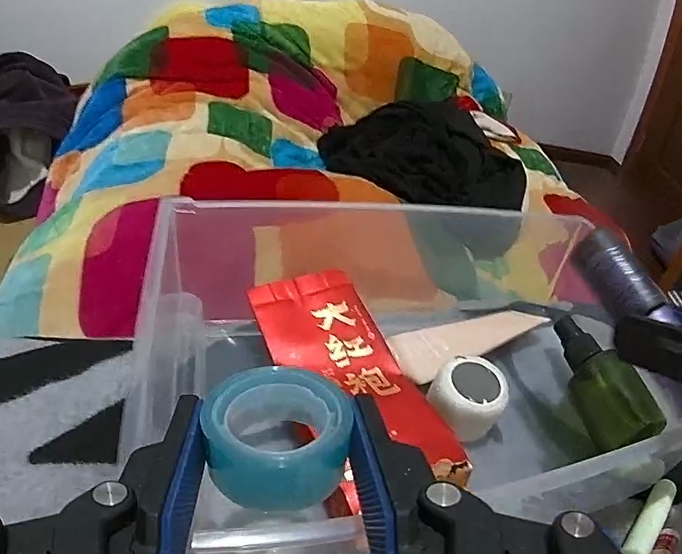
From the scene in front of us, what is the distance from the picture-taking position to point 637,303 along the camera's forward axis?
0.154 m

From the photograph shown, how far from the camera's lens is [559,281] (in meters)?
0.290

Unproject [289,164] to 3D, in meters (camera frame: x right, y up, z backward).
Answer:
(-0.071, 0.161, -0.636)

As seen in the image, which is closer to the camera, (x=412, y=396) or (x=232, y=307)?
(x=412, y=396)

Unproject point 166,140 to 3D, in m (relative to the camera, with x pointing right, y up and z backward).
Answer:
(-0.218, 0.177, -0.535)

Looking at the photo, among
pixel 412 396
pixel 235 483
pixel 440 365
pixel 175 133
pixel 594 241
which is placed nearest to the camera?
pixel 235 483

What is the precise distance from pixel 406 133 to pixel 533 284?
0.435 meters

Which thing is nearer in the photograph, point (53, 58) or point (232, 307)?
point (232, 307)

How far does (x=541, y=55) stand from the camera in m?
1.736

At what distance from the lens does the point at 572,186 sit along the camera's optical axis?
1919 millimetres

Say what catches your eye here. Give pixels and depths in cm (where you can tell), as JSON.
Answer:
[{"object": "green spray bottle", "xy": [610, 390], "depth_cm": 20.7}, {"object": "beige tube", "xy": [472, 334], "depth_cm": 25.2}, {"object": "colourful quilt", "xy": [279, 111], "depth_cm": 67.8}, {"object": "clear plastic bin", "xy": [175, 275]}, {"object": "white tape roll", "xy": [470, 395], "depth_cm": 20.5}, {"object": "red tea packet", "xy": [357, 364], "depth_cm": 20.4}]

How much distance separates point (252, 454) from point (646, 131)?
8.356ft

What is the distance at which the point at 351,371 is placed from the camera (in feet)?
0.659

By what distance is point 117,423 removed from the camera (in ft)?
0.571

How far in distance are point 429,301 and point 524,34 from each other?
1899mm

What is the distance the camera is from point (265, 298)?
22.2 centimetres

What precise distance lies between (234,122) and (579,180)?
6.389 feet

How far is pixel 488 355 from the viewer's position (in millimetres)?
257
